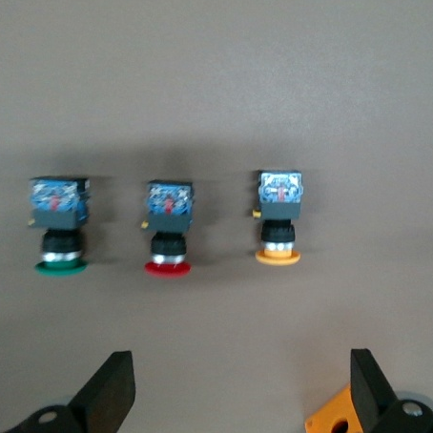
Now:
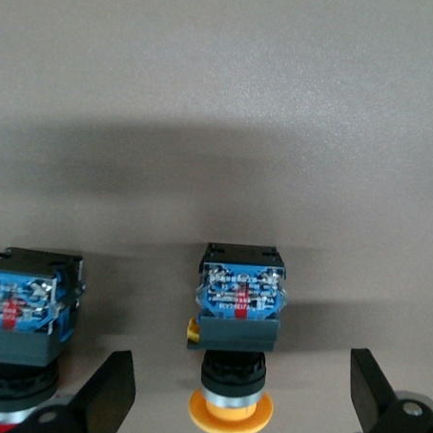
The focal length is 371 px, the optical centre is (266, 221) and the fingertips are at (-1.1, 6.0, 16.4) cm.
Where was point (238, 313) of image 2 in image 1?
[279, 198]
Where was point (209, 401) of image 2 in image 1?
[266, 248]
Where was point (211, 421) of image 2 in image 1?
[267, 257]
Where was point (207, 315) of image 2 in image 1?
[264, 200]
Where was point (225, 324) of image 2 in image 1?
[273, 205]
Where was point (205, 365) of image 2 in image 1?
[263, 230]
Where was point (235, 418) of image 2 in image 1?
[280, 256]
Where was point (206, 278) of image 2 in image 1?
[261, 182]
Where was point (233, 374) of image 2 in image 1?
[278, 231]
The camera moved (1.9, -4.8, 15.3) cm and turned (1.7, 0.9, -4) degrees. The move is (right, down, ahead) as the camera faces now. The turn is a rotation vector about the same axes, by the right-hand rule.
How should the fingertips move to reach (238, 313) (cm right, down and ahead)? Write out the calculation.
Match in image 1: (279, 198)
Lens distortion: small
Without the rotation = (279, 198) rotated by (-1.7, -0.9, 4) degrees = (274, 210)
Parallax in y = 210 - 313 = -103 px
Pixels from centre = 210 - 221 = -11 px
Depth = (focal length * move down - pixels from centre * move ahead) / parallax = (371 * (-4.8) - (-11) * 15.3) / (-103) = (-1780.8 - (-168.3)) / (-103) = -1612.5 / (-103) = 15.7 cm
Right of the camera = (x - centre x) * depth / focal length = (238 - 266) * 15.7 / 371 = -1.2 cm
Down from the camera = (y - centre y) * depth / focal length = (313 - 221) * 15.7 / 371 = 3.9 cm
From the fingertips = (right, down, depth) - fingertips = (-1.2, 3.9, 15.7) - (-1.1, 6.0, 16.4) = (-0.1, -2.1, -0.7) cm
Between the fingers? no
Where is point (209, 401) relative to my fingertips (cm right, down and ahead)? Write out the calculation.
Match in image 1: (266, 248)
Lens distortion: small
Without the rotation = (266, 248) rotated by (-1.7, -0.9, 4) degrees = (258, 259)
Parallax in y = 259 - 401 = -142 px
Pixels from centre = 259 - 221 = 38 px
Depth = (focal length * move down - pixels from centre * move ahead) / parallax = (371 * (-4.8) - 38 * 15.3) / (-142) = (-1780.8 - 581.4) / (-142) = -2362.2 / (-142) = 16.6 cm
Right of the camera = (x - centre x) * depth / focal length = (209 - 266) * 16.6 / 371 = -2.6 cm
Down from the camera = (y - centre y) * depth / focal length = (401 - 221) * 16.6 / 371 = 8.1 cm
From the fingertips = (right, down, depth) - fingertips = (-2.6, 8.1, 16.6) - (-1.1, 6.0, 16.4) = (-1.5, 2.1, 0.2) cm
Between the fingers? no
